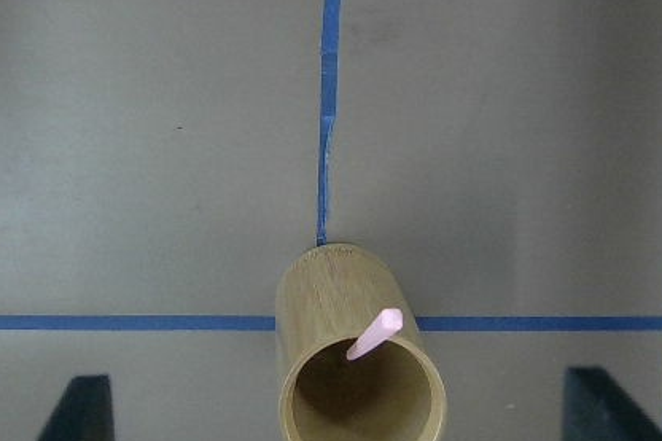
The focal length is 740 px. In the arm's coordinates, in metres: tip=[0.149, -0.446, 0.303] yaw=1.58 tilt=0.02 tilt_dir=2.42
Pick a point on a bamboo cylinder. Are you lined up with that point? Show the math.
Bamboo cylinder: at (362, 422)
Where the gripper would land: (293, 164)
Offset right in the image ~ 0.033 m
Offset up in the image ~ -0.131 m
Image right, in the arm's axes = (cos(yaw), sin(yaw)) = (cos(1.58), sin(1.58)) = (-0.009, 1.000)
Image up, in the arm's axes = (-sin(yaw), cos(yaw)) = (-1.000, -0.009)
Move = offset right * image right + offset up * image up = 0.033 * (-0.009, 1.000) + (-0.131) * (-1.000, -0.009) = (0.131, 0.034) m
Goal = tip + move = (0.149, -0.446) + (0.131, 0.034) = (0.280, -0.412) m
Length of the move = sqrt(0.131**2 + 0.034**2) = 0.135 m
Lined up (within 0.02 m)? 0.135 >= 0.02, so no
